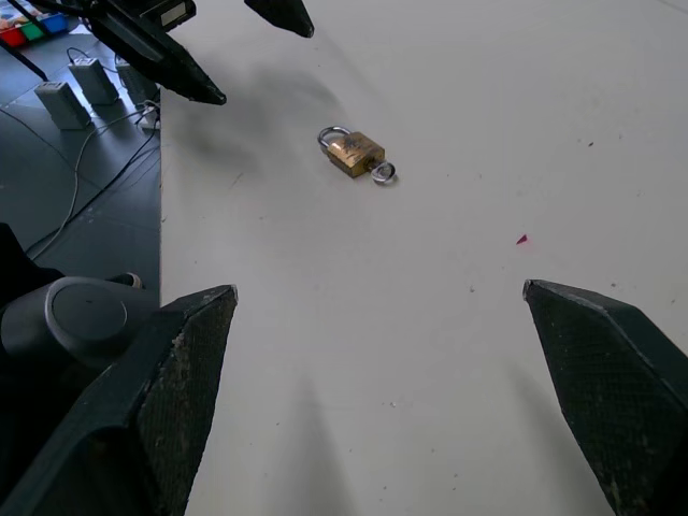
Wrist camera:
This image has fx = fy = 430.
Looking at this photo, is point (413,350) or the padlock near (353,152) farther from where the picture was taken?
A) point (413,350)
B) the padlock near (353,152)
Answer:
B) the padlock near (353,152)
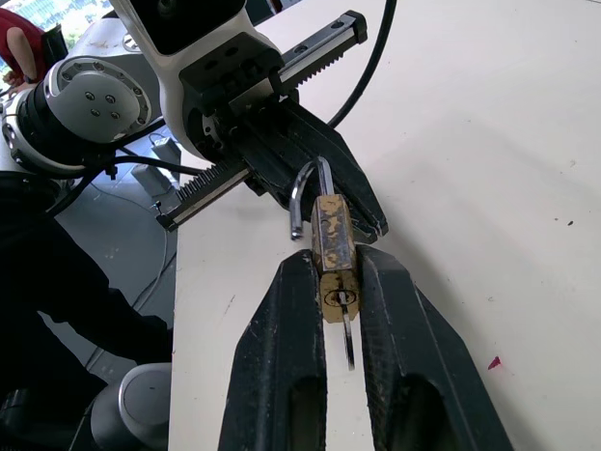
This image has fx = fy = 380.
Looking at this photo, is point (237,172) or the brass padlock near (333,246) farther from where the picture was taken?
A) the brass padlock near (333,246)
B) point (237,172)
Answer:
B) point (237,172)
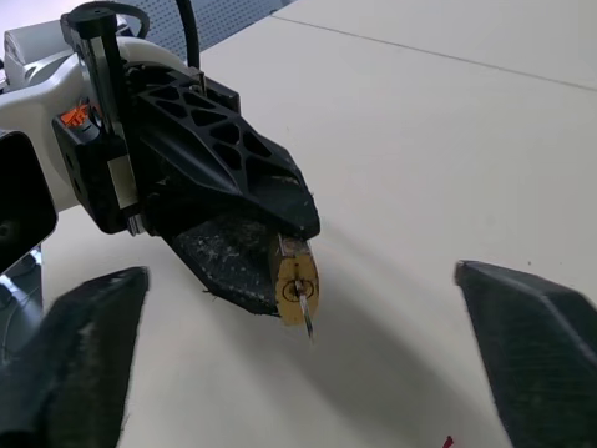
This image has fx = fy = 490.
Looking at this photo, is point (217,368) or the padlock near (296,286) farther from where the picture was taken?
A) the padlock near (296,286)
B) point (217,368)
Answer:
B) point (217,368)
